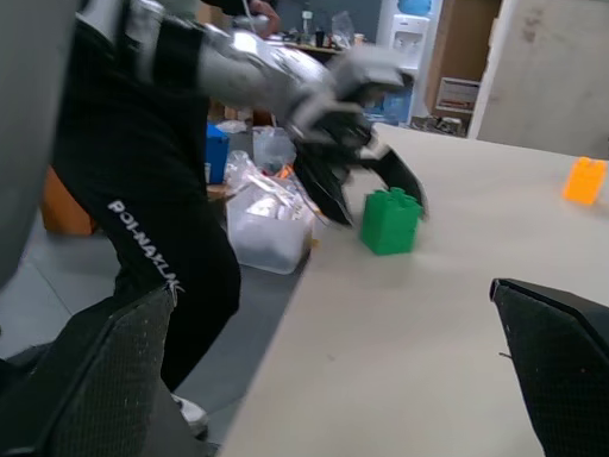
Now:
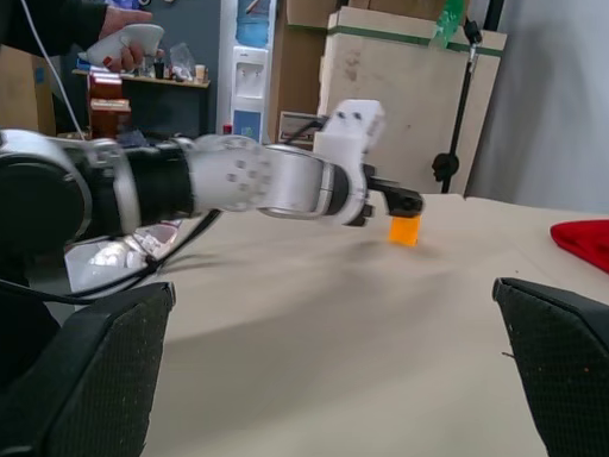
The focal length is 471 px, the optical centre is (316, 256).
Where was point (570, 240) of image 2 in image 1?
out of view
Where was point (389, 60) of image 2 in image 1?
[575, 18]
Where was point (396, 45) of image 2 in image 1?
[587, 2]
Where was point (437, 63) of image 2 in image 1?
out of view
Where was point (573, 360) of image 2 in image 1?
on the gripper
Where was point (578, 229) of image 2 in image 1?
out of view
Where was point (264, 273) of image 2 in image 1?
[437, 212]
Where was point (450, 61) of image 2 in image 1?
out of view
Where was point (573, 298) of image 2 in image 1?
on the gripper
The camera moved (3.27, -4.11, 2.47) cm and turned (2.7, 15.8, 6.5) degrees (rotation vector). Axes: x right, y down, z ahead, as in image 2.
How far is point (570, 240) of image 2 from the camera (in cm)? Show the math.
Match in image 1: out of view, so can't triangulate
Depth ≈ 58.7 cm
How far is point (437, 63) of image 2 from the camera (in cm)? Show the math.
Match in image 1: out of view, so can't triangulate
Depth ≈ 114.5 cm
